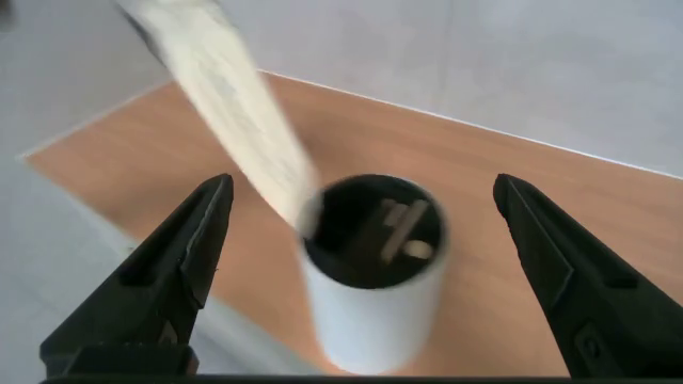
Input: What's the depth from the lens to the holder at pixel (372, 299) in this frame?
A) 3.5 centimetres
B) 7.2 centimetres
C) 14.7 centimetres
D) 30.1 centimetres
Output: D) 30.1 centimetres
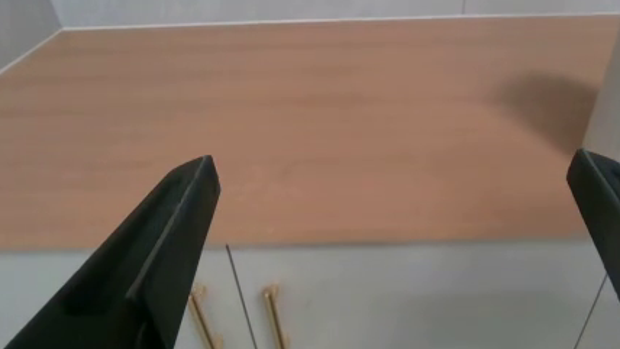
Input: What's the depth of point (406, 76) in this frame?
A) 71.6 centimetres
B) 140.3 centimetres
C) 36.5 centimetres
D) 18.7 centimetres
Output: A) 71.6 centimetres
